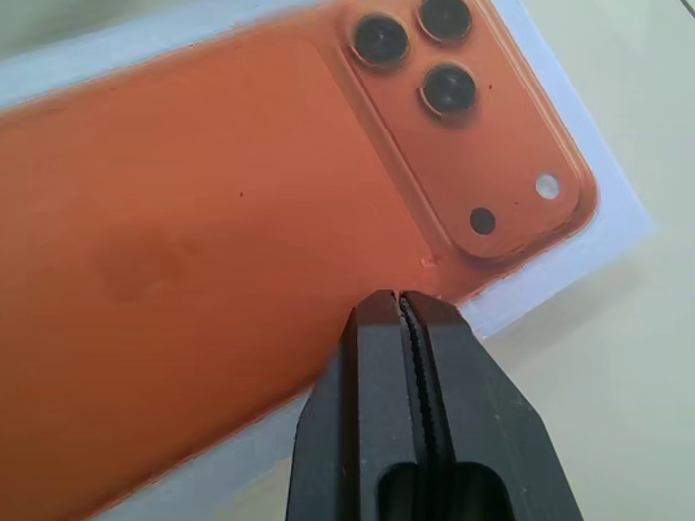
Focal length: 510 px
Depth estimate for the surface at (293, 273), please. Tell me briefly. 98mm from the camera.
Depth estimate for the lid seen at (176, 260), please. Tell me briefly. 93mm from the camera.
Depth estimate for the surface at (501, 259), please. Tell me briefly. 109mm from the camera.
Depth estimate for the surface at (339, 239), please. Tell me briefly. 102mm from the camera.
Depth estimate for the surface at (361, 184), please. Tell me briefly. 106mm from the camera.
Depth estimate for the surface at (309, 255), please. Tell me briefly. 100mm from the camera.
